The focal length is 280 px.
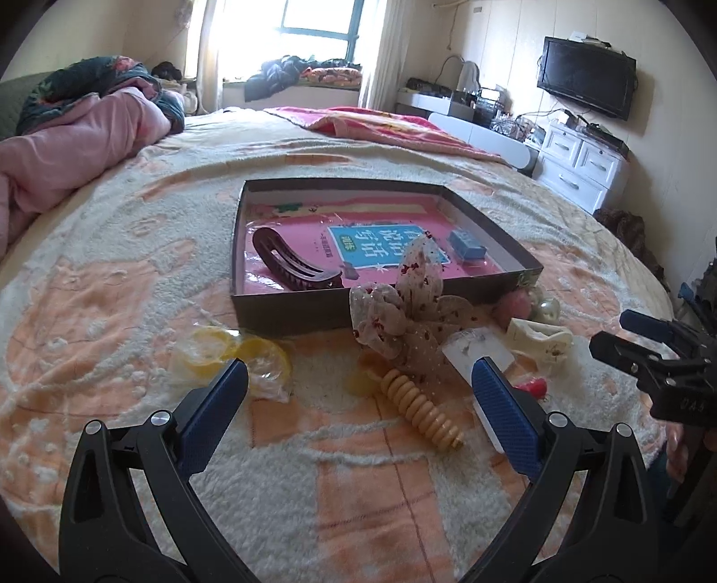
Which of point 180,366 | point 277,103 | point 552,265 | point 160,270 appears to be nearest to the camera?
point 180,366

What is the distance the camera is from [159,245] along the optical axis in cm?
25.9

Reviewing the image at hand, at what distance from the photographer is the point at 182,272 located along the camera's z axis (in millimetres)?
225

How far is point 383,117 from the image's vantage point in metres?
1.439

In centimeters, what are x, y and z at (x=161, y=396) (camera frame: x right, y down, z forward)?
(-12.0, 6.8, 12.8)

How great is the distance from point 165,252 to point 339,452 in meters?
0.268

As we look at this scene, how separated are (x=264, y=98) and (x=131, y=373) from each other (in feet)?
9.078

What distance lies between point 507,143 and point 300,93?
1.947 metres

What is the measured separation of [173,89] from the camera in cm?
132.2

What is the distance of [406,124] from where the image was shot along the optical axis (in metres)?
1.215

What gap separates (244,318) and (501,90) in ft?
8.528

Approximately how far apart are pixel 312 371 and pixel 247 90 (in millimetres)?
2799

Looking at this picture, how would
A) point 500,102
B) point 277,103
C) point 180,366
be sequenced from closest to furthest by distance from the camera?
point 180,366
point 500,102
point 277,103

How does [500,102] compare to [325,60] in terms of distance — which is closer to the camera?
[500,102]

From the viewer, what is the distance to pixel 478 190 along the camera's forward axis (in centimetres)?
53.1

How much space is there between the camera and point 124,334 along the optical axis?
0.158 meters

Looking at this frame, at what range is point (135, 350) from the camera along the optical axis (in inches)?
5.87

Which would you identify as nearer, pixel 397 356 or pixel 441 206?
pixel 397 356

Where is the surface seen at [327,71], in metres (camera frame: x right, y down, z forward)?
(-0.304, -2.145, 2.156)

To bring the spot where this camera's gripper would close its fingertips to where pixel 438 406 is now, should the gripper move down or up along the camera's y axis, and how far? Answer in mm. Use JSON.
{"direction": "down", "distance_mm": 39}

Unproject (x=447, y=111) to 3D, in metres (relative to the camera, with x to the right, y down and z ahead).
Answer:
(0.764, -1.471, 1.917)

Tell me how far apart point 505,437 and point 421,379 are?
90mm

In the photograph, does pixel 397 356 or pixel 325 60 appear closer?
pixel 397 356

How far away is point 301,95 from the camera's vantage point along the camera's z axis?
2203mm

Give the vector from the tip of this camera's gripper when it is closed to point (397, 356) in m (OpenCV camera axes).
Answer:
(0.025, 0.008, 0.034)

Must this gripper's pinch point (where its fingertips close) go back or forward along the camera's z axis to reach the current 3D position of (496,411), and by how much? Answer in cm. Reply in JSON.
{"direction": "back", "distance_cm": 4.8}

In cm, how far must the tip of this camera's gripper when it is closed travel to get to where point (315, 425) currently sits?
4.8
